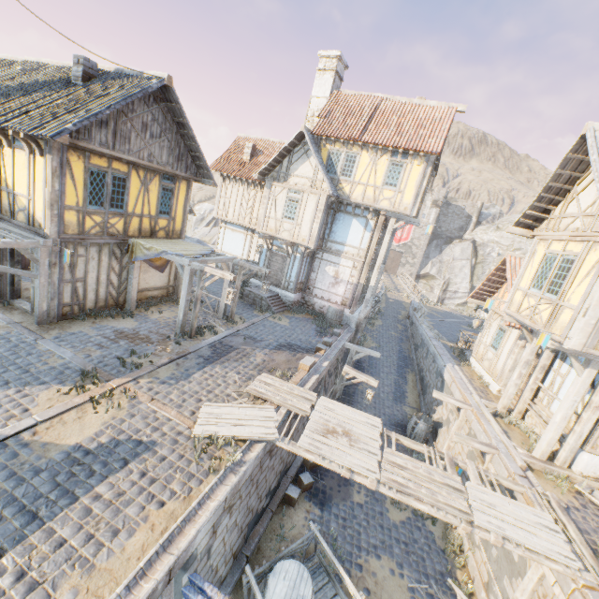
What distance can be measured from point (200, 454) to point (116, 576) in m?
2.47

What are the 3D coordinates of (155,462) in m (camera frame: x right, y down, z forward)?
(-3.00, 3.41, 6.26)

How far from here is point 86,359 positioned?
8914 mm

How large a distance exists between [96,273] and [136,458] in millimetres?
7832

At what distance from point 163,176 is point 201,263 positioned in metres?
4.28

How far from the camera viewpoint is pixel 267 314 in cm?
1634

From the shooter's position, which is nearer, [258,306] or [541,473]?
[541,473]

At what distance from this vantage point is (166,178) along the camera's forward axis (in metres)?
12.7

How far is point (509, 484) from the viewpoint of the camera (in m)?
8.14

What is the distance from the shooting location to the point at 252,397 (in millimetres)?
9148

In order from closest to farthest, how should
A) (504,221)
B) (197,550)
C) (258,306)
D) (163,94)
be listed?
1. (197,550)
2. (163,94)
3. (258,306)
4. (504,221)

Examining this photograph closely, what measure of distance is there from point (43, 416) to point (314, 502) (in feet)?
26.9

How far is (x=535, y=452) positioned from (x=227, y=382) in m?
10.1

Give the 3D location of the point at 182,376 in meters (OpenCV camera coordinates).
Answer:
(-3.62, 2.40, 9.30)

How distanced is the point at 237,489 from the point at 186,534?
1483 mm

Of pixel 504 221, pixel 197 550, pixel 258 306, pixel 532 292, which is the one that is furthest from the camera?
pixel 504 221

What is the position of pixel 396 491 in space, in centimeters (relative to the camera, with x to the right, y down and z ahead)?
(224, 445, 692)

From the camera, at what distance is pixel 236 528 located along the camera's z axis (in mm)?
7219

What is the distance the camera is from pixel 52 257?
9.71 meters

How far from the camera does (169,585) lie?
488cm

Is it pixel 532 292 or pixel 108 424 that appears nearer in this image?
pixel 108 424

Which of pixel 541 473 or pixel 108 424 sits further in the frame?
pixel 541 473

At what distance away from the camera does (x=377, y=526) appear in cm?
977
